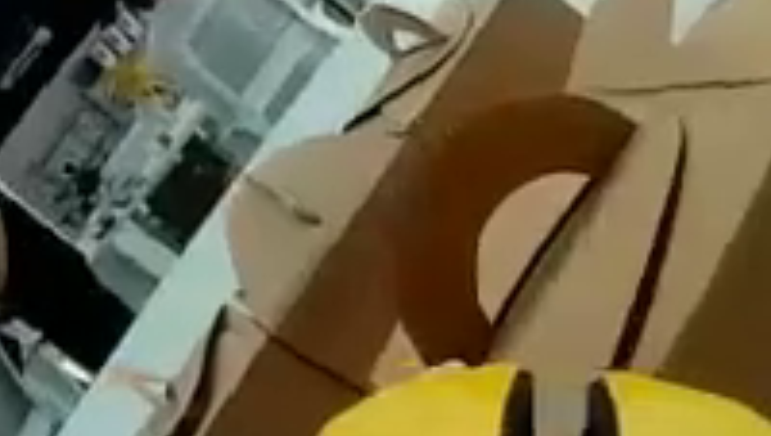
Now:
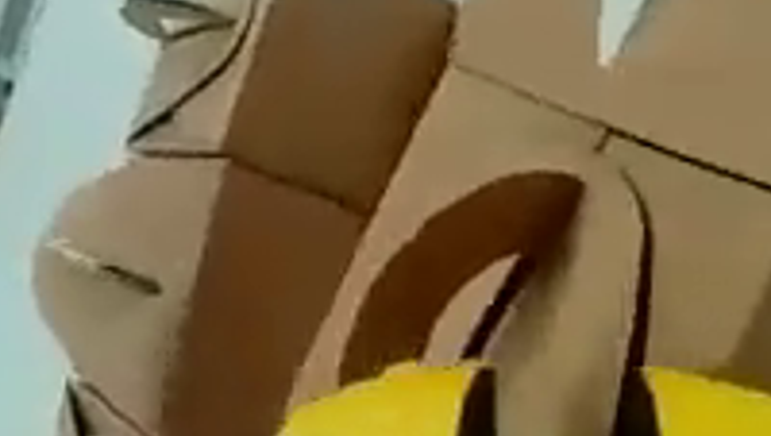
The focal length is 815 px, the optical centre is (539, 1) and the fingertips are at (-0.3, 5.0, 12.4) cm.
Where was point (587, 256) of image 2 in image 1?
[633, 174]
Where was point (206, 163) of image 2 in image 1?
[391, 140]
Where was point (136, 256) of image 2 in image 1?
[313, 200]
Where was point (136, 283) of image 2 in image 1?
[305, 218]
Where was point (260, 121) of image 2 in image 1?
[444, 113]
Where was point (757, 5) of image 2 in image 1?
out of view
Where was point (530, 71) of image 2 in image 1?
[622, 54]
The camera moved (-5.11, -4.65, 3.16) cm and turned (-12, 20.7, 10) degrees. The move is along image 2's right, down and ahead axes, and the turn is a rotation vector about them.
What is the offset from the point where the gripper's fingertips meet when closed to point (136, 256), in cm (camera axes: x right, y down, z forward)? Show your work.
Match in image 1: (313, 200)
Lens distortion: too large to triangulate
Depth by eye: about 23.7 cm
Right of the camera: about -13.4 cm
Down from the camera: about 8.4 cm
Offset = (right, down, depth) - fingertips = (-13.4, 8.4, 23.7) - (-0.3, 5.0, 12.4) = (-13.1, 3.4, 11.3) cm
Between the fingers? no
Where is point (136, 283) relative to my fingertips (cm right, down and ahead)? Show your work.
Match in image 1: (305, 218)
Lens distortion: too large to triangulate
Depth by eye: about 23.2 cm
Right of the camera: about -13.2 cm
Down from the camera: about 9.2 cm
Offset = (right, down, depth) - fingertips = (-13.2, 9.2, 23.2) - (-0.3, 5.0, 12.4) = (-12.9, 4.2, 10.8) cm
Between the fingers? no
